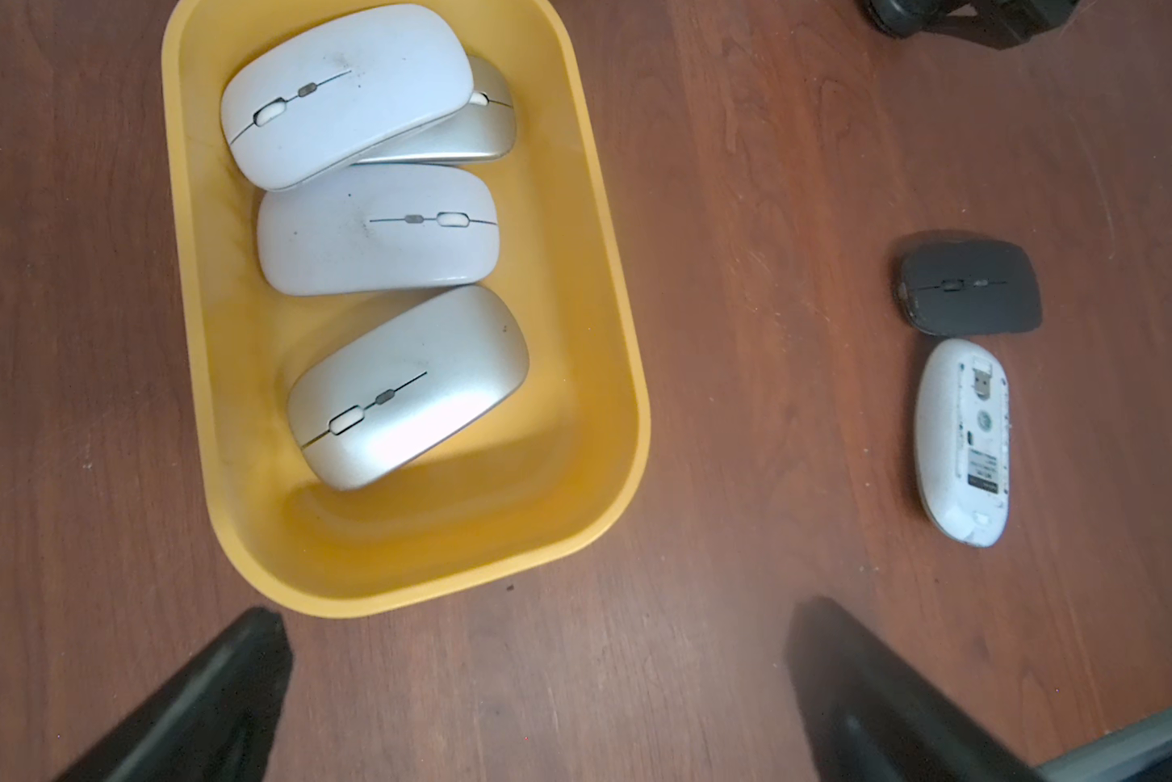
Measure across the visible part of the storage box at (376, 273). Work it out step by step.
Physical size ≈ 16.5 cm
Opposite edges: (183, 300), (614, 242)
Size in pixels = √((614 - 183)² + (300 - 242)²) = 435 px
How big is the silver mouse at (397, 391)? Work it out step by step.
Physical size ≈ 10.9 cm
Opposite edges: (300, 449), (515, 322)
Size in pixels = √((515 - 300)² + (449 - 322)²) = 250 px
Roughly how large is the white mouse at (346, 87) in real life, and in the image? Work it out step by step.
Physical size ≈ 10.8 cm
Opposite edges: (228, 143), (455, 36)
Size in pixels = √((455 - 228)² + (143 - 36)²) = 251 px
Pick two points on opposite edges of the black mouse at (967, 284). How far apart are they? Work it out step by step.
Physical size ≈ 5.8 cm
Opposite edges: (964, 240), (971, 335)
Size in pixels = √((971 - 964)² + (335 - 240)²) = 95 px
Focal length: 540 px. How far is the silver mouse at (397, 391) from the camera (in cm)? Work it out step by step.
Distance from the camera = focal length × physical size / size in pixels = 540 × 10.9 / 250 = 23.5 cm
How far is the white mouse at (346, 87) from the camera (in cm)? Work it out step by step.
Distance from the camera = focal length × physical size / size in pixels = 540 × 10.8 / 251 = 23.2 cm
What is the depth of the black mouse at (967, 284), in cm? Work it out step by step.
Distance from the camera = focal length × physical size / size in pixels = 540 × 5.8 / 95 = 33.0 cm
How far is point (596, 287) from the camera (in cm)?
24.7
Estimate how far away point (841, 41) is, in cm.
38.2
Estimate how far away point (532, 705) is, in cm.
25.7
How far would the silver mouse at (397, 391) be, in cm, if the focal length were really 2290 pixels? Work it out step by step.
Distance from the camera = focal length × physical size / size in pixels = 2290 × 10.9 / 250 = 99.8 cm
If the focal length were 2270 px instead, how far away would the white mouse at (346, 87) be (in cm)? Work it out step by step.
Distance from the camera = focal length × physical size / size in pixels = 2270 × 10.8 / 251 = 97.7 cm
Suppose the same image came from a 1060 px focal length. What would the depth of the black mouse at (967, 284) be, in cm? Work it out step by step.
Distance from the camera = focal length × physical size / size in pixels = 1060 × 5.8 / 95 = 64.7 cm
